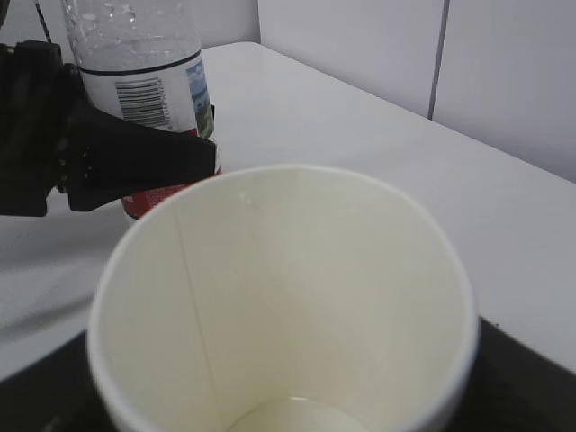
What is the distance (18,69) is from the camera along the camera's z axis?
20.7 centimetres

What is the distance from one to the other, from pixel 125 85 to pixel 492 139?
13.13 inches

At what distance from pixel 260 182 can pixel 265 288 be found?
3.4cm

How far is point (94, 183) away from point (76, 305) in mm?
82

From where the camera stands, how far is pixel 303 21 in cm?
62.7

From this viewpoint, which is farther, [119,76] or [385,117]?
[385,117]

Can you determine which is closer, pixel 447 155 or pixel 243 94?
pixel 447 155

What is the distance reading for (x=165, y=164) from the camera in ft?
0.769

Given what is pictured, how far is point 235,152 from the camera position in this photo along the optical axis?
42.5 cm

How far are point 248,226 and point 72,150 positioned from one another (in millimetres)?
140

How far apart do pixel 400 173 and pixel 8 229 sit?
31.0cm

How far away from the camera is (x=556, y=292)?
9.54 inches

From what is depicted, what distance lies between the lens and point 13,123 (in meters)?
0.206

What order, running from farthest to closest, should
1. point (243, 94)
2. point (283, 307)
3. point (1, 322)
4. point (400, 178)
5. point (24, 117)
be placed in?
point (243, 94), point (400, 178), point (1, 322), point (24, 117), point (283, 307)

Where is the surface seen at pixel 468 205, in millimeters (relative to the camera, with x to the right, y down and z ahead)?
(128, 4, 319)

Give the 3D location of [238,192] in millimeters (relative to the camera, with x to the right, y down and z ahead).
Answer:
(-14, -2, 115)

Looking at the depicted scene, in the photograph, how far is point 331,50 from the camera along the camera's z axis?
59.1cm

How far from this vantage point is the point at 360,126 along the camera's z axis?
45.2 centimetres

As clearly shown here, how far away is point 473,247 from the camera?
0.918 ft

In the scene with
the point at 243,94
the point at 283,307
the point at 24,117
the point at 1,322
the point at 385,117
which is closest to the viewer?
the point at 283,307

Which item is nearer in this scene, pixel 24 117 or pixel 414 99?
pixel 24 117

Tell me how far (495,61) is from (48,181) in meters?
0.360

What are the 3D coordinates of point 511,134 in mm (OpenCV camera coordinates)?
(198, -58, 398)
